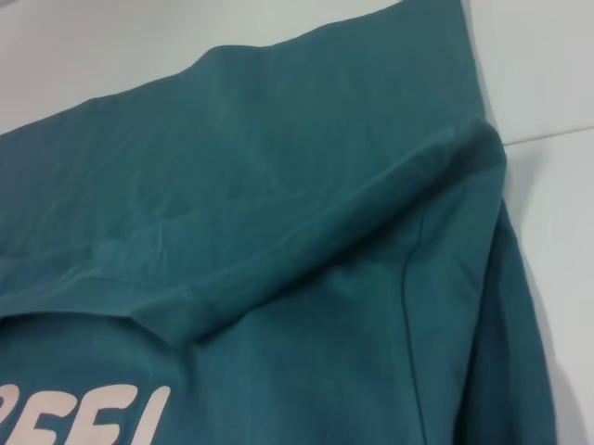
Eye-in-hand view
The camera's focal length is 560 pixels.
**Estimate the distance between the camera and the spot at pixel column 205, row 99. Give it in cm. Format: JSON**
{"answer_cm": 48.1}

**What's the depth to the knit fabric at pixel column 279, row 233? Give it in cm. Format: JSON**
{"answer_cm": 33.7}

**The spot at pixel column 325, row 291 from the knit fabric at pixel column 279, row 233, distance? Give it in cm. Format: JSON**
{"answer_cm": 5.9}

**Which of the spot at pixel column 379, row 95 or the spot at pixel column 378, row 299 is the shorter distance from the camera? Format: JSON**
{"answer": "spot at pixel column 378, row 299"}

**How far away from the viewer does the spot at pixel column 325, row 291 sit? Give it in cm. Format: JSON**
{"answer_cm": 29.3}

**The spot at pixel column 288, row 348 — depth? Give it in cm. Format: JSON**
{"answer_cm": 27.6}

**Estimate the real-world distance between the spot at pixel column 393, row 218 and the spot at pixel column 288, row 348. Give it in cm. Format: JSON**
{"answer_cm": 9.1}

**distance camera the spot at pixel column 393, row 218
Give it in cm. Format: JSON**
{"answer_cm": 30.8}

